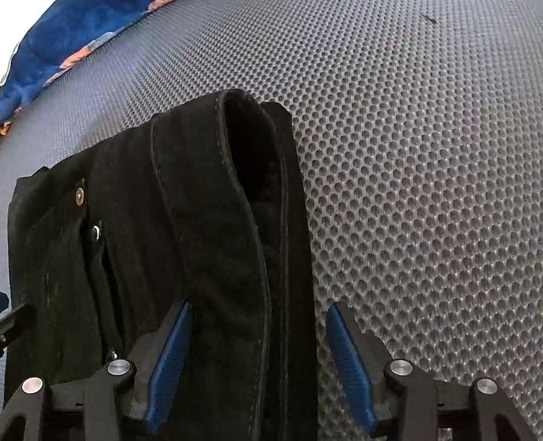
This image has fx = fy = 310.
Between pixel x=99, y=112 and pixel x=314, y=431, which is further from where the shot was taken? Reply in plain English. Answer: Pixel x=99, y=112, by depth.
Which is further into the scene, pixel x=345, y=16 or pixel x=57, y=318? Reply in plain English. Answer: Pixel x=345, y=16 is the more distant one.
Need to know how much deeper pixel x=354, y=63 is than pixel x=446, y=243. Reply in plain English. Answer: Estimated 2.1 inches.
